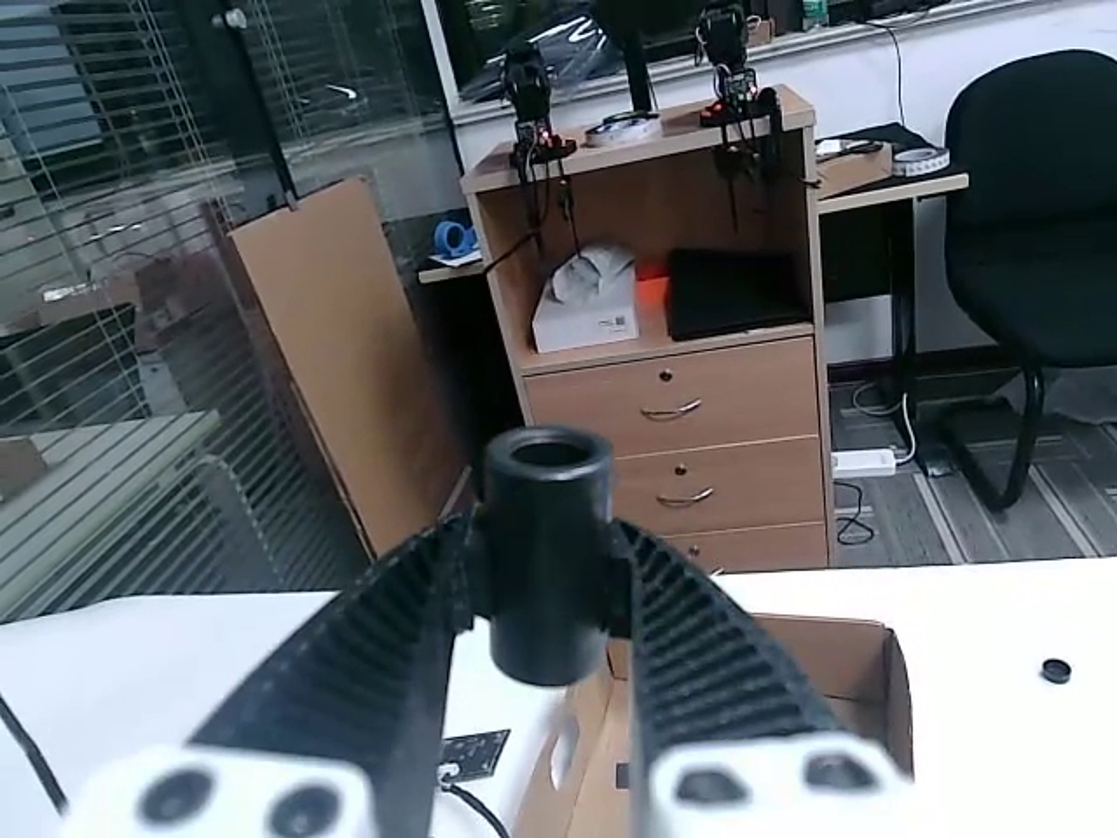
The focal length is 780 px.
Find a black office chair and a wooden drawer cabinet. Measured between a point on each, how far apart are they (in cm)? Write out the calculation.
Black office chair: at (1039, 194), depth ≈ 224.5 cm
Wooden drawer cabinet: at (672, 402), depth ≈ 158.7 cm
Gap in the image plane ≈ 127.6 cm
Depth gap = 224.5 - 158.7 = 65.8 cm
Straight-line distance = √(gap in the image plane² + depth gap²) = √(127.6² + 65.8²) = 143.6 cm
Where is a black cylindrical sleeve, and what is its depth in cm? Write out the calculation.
Position in the image: (550, 603)
Edge pixels: (545, 428), (545, 685)
Span in pixels = 685 - 428 = 257 px
Real span ≈ 4.5 cm
Depth = focal length × real span / span in pixels = 780 × 4.5 / 257 = 13.7 cm
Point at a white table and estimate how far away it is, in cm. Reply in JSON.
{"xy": [159, 671], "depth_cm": 69.5}
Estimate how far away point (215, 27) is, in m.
1.280
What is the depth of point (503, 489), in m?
0.129
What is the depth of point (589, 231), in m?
1.795
